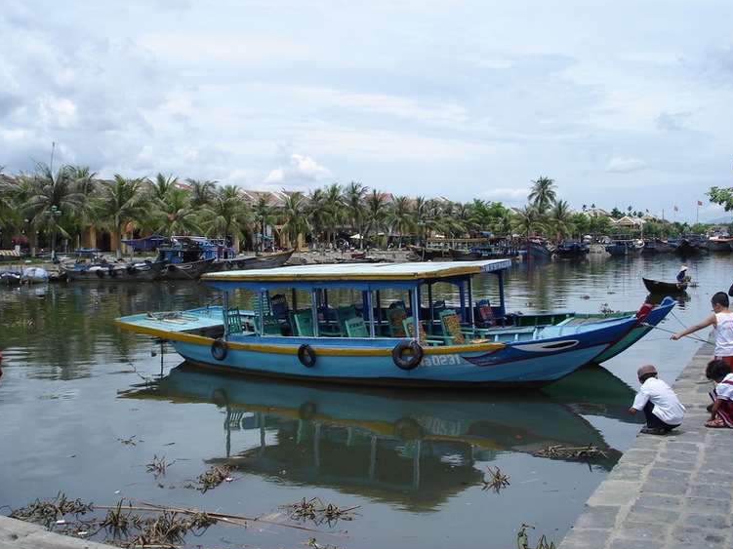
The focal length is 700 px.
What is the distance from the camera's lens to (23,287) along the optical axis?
118 ft

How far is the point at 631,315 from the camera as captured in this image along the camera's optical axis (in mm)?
13198

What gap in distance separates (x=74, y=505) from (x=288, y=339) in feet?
19.0

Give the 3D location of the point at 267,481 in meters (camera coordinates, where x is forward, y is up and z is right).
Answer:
(8.69, -2.56, -1.22)

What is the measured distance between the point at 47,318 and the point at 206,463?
17.2 m

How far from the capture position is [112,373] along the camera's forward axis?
15.1m

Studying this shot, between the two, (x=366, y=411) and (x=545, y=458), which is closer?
(x=545, y=458)

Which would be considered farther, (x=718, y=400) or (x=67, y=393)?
(x=67, y=393)

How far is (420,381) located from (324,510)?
499cm

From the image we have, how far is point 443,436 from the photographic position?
10436mm

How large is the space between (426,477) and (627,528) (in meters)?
3.59

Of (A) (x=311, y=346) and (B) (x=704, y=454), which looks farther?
(A) (x=311, y=346)

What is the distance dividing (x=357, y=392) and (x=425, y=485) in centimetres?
437

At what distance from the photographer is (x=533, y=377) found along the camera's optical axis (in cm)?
1188

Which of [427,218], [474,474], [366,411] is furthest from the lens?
[427,218]

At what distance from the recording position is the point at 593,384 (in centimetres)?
1335

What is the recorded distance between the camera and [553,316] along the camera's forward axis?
14616 millimetres

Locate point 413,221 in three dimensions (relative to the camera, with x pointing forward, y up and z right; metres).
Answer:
(67.86, 5.09, 4.53)

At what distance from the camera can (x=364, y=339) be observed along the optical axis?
1237cm

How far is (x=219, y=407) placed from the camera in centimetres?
1251

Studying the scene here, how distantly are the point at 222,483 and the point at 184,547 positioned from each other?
6.03ft

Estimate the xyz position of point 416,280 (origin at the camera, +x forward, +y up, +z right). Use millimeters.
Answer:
(12036, -100, 852)

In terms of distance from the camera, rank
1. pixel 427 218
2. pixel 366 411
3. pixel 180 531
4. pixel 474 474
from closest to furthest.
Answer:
1. pixel 180 531
2. pixel 474 474
3. pixel 366 411
4. pixel 427 218
